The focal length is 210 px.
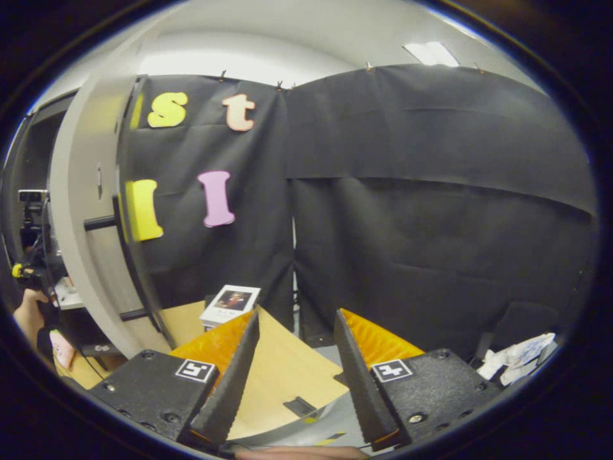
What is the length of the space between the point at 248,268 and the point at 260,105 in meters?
1.16

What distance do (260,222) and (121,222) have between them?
90.2 cm

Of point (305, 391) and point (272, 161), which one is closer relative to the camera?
point (305, 391)

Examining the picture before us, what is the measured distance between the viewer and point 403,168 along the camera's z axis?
859 mm

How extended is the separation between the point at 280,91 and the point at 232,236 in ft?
3.88

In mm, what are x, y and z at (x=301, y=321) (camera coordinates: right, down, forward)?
(-29, 767, 1443)

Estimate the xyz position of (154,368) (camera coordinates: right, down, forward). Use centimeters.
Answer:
(-6.1, 6.3, 4.9)

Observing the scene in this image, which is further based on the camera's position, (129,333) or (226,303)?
(226,303)

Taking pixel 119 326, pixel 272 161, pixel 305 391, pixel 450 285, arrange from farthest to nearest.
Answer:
pixel 272 161, pixel 450 285, pixel 305 391, pixel 119 326

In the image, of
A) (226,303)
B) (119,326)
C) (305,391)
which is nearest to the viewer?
(119,326)

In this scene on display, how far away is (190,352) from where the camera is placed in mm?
76

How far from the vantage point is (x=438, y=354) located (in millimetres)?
66

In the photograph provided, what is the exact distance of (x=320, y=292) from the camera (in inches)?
52.41

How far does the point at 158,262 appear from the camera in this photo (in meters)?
0.77

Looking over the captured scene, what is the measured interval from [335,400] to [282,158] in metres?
1.34

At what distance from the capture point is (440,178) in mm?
770

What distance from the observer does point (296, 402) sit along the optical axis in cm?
34.8

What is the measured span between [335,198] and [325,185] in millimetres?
99

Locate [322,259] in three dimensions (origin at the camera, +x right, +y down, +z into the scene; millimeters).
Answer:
(98, 201, 1267)

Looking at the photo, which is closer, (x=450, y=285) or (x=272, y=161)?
(x=450, y=285)

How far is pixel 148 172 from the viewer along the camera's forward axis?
0.72 m

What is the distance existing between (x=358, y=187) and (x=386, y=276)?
54.3 cm

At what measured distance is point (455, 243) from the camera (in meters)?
0.81
